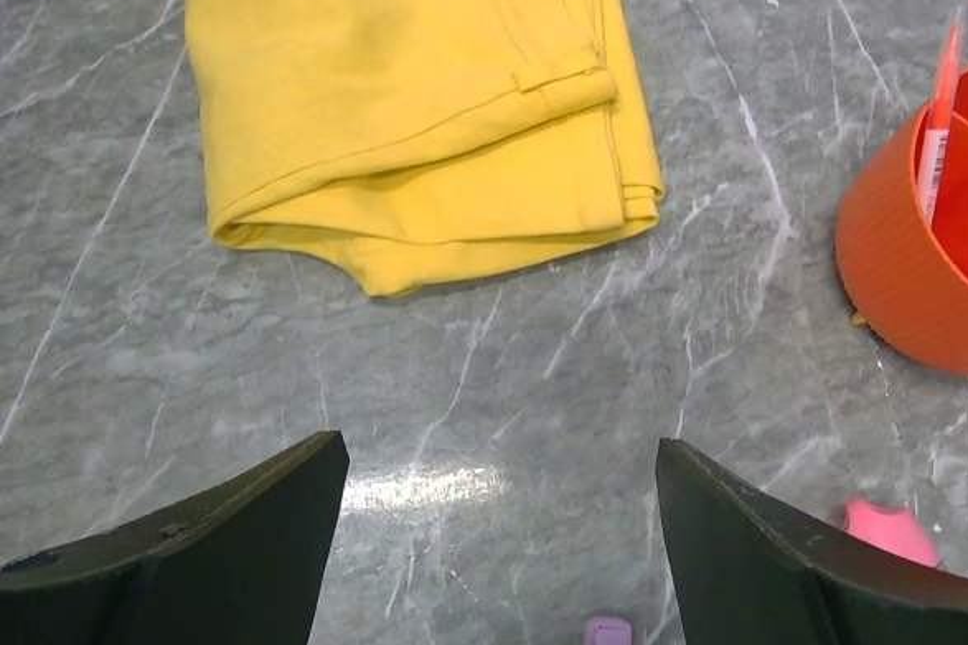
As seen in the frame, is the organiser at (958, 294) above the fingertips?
Yes.
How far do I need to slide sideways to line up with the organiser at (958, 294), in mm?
Probably 202 mm right.
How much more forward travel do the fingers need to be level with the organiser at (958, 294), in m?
0.135 m more.
